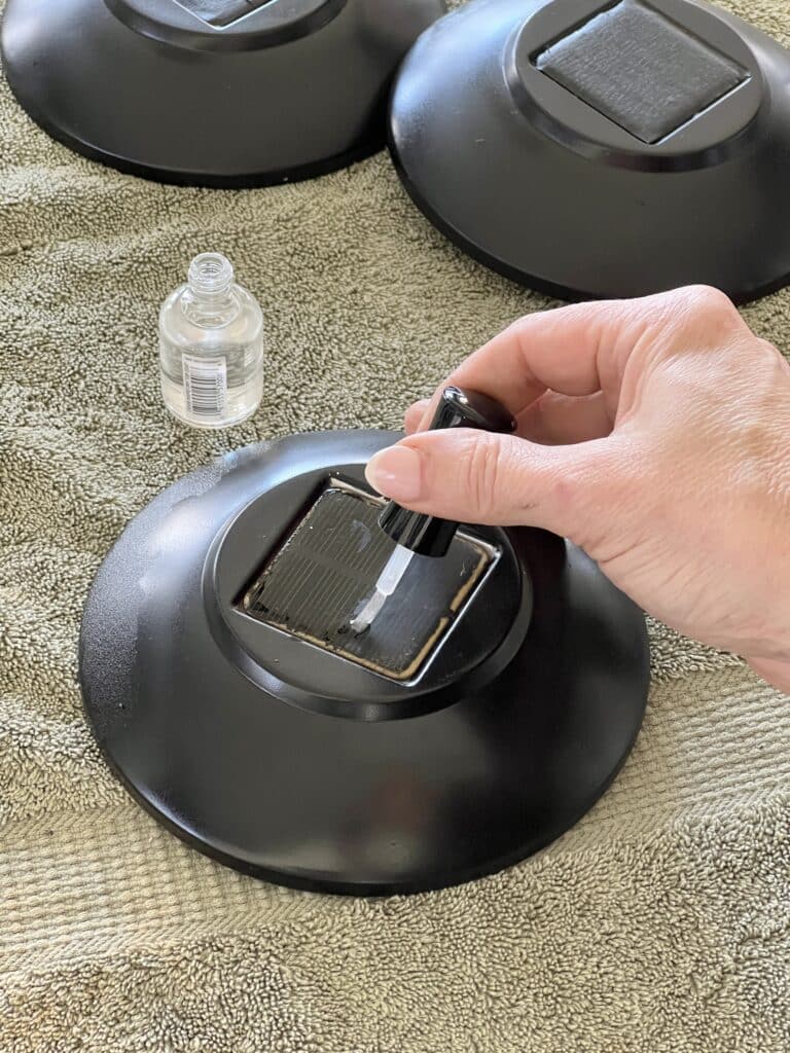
Of the pair the glass bottle near (x=212, y=348) and the black brush handle, the one farther out is the glass bottle.
A straight line from the round black disc near (x=337, y=705) to the square solar panel near (x=350, y=579) would be 0.040m long.
The image puts the square solar panel near (x=350, y=579) at a depth of 0.512m.
Along the camera's viewing axis, the round black disc near (x=337, y=705) is 0.486m out.
The camera sees the spot at pixel (x=688, y=689) at a depth of 0.536m.
In this image, the depth of the spot at pixel (x=119, y=749) is roughly 0.502m.
